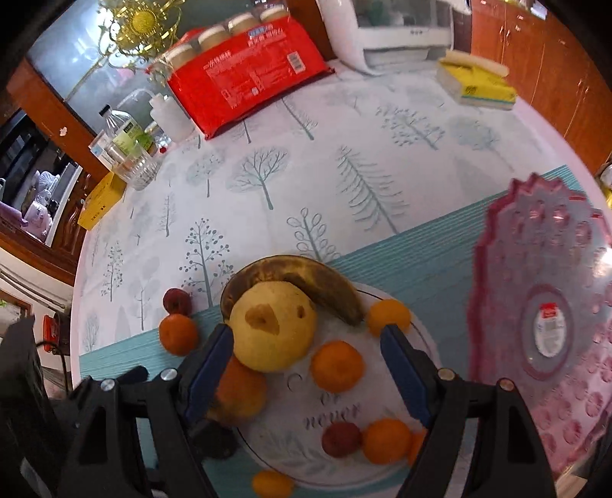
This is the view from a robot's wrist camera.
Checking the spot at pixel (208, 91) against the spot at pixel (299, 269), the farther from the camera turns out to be the spot at pixel (208, 91).
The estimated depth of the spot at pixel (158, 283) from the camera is 26.9 centimeters.
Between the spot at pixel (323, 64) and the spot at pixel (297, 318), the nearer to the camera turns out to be the spot at pixel (297, 318).
